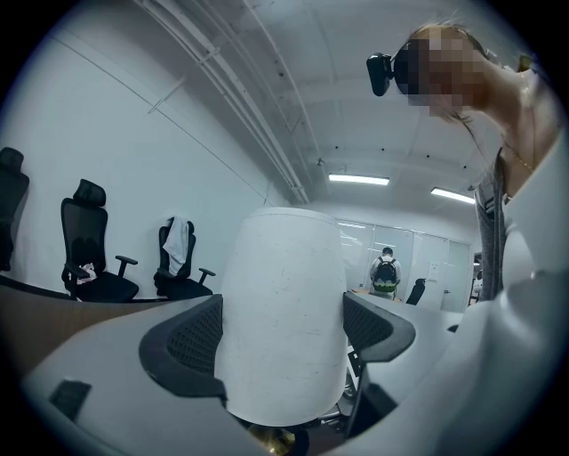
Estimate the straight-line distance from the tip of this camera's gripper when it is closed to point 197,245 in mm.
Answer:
1950

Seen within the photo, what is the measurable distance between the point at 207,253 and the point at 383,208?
4.13 metres

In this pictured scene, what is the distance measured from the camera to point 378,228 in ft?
10.21

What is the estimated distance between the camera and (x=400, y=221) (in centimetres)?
289.6

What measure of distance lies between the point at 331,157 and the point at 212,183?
106.29 inches

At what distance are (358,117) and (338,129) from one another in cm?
50.7

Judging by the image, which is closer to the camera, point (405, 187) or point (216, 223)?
point (216, 223)

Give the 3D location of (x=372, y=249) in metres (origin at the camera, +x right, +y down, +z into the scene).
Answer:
(2.238, 0.515, 3.052)

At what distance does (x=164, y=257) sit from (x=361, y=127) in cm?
376.1

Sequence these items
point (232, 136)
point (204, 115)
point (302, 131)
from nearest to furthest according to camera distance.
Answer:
point (204, 115) < point (232, 136) < point (302, 131)

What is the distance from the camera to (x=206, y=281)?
1.79 meters

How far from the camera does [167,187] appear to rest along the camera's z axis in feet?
3.94

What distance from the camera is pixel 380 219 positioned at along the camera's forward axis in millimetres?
3128

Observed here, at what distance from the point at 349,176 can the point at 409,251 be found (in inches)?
96.35

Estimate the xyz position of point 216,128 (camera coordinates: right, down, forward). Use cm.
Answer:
(-100.7, -148.7, 158.5)

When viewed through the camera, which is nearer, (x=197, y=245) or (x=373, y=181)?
(x=197, y=245)

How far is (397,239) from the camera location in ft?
9.32

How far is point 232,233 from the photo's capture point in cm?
219.3

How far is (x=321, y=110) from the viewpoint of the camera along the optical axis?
2.04 metres

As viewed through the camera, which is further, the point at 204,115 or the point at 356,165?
the point at 356,165

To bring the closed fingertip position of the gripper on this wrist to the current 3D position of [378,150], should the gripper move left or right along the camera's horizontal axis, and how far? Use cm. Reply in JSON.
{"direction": "right", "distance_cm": 208.9}

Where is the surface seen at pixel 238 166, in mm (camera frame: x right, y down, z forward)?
(-793, -1077, 2126)

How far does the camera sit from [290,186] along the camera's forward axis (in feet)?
10.53

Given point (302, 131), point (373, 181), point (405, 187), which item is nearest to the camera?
point (373, 181)

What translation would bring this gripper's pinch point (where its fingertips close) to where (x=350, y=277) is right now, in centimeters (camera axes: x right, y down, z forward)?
(166.2, 116.2, 300.6)

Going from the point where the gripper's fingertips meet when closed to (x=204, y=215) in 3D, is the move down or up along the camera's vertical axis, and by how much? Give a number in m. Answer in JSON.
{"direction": "up", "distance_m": 0.254}

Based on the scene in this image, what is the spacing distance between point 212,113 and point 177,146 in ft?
2.59
